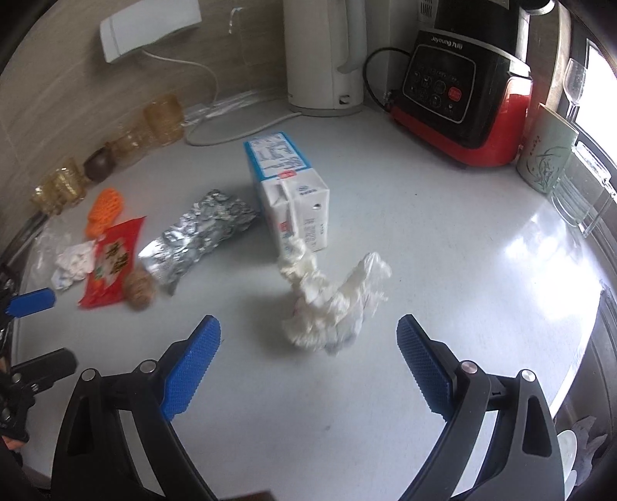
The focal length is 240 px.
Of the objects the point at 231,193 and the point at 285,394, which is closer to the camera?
the point at 285,394

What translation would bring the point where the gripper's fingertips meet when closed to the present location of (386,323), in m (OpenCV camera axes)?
(0.056, 0.014, 0.031)

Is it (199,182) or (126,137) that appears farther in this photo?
(126,137)

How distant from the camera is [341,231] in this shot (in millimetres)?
213

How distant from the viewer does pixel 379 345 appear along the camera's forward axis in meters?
0.152

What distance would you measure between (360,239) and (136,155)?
44.1cm

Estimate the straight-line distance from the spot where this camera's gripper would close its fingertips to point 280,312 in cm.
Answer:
4.8

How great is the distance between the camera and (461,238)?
7.87 inches

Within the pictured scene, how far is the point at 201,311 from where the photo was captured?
6.88 inches

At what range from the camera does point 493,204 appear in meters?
0.227

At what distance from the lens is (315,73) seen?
307mm

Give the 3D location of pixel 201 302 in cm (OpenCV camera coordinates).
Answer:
(-8.8, 4.0, 18.0)

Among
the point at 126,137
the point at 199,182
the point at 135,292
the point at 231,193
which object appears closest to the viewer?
the point at 135,292

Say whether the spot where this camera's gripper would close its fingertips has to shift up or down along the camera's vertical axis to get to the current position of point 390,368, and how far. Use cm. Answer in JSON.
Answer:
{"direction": "down", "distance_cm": 4.2}

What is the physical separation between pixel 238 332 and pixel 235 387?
4.1cm

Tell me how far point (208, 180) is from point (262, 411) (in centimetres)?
26.7

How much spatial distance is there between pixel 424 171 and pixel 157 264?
12.58 inches

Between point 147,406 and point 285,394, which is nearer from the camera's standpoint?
point 147,406

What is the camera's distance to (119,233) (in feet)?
0.741

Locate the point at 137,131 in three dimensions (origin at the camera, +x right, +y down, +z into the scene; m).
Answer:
(-0.327, -0.233, 0.323)

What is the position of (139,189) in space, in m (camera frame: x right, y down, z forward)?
(-0.264, -0.101, 0.293)

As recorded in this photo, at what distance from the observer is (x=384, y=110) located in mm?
373

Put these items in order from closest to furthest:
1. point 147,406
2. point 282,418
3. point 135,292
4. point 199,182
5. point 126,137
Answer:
point 147,406
point 282,418
point 135,292
point 199,182
point 126,137

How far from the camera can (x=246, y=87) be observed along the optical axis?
0.417 meters

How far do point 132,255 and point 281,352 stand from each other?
0.635ft

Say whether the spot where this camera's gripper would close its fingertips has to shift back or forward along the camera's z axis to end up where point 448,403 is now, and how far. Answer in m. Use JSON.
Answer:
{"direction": "back", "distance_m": 0.073}

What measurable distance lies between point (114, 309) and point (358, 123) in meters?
0.427
